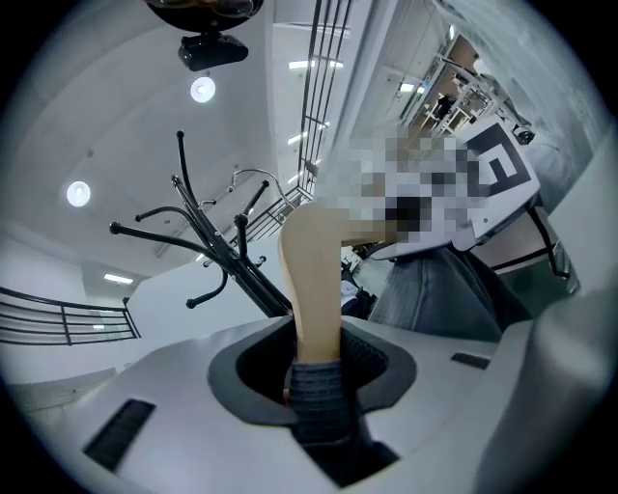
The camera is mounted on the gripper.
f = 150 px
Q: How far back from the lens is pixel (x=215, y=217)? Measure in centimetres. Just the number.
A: 536.0
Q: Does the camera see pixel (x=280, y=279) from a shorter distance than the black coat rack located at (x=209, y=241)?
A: No
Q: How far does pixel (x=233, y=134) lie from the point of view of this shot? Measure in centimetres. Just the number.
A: 335.2
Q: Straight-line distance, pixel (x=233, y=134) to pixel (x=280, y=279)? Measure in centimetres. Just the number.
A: 432.2
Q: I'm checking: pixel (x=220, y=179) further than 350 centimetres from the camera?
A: Yes
